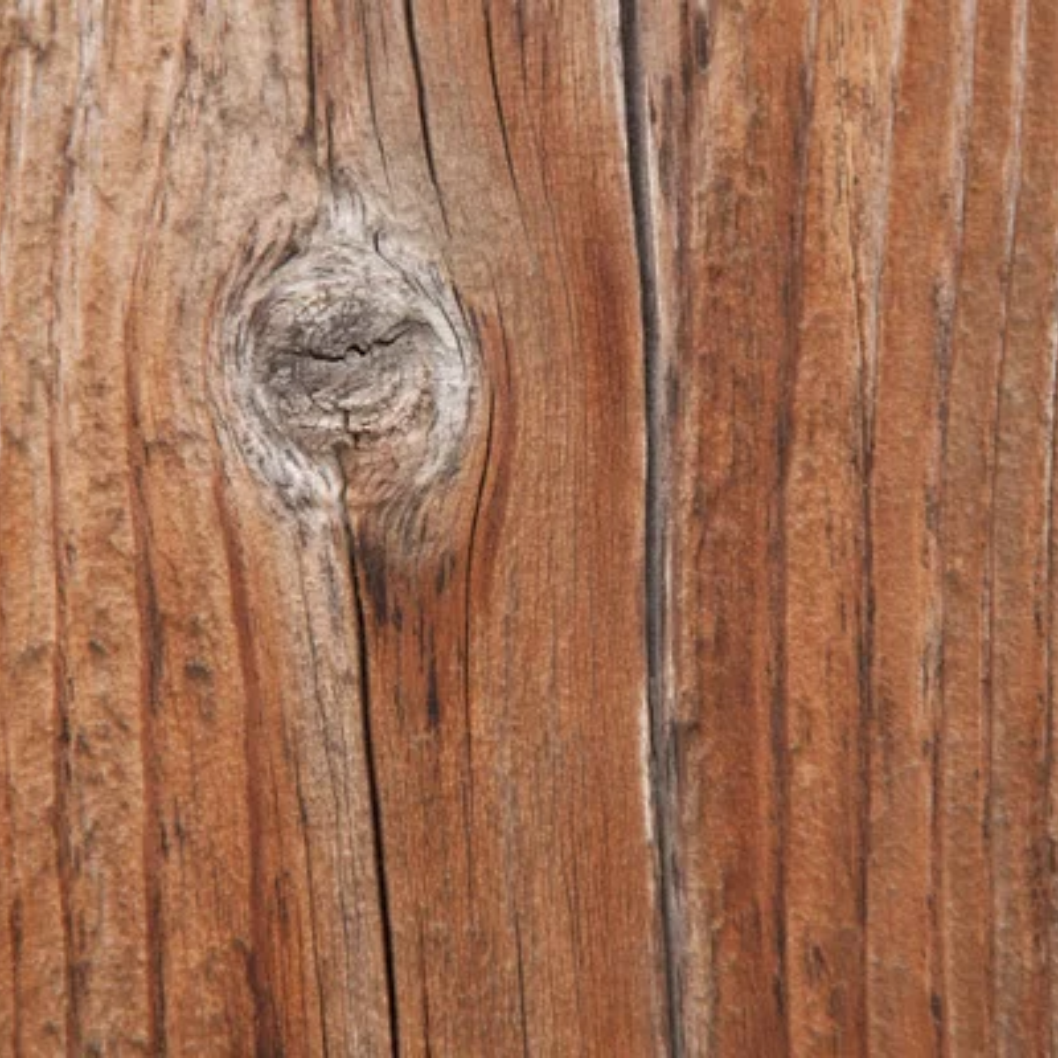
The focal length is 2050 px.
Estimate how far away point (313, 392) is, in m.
0.25
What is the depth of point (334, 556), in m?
0.25
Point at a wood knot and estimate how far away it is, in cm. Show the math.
Position in the image: (347, 366)
Edge pixels: (326, 207), (376, 506)
Span in pixels = √((376 - 326)² + (506 - 207)²) = 303 px
True span ≈ 3.7 cm
Distance = focal length · true span / span in pixels = 2050 · 3.7 / 303 = 25.0 cm
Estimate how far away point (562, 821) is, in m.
0.26
